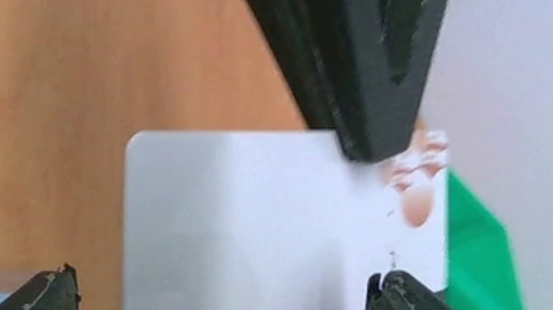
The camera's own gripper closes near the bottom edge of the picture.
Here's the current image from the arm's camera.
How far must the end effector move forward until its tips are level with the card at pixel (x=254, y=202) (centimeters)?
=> Around 0.8 centimeters.
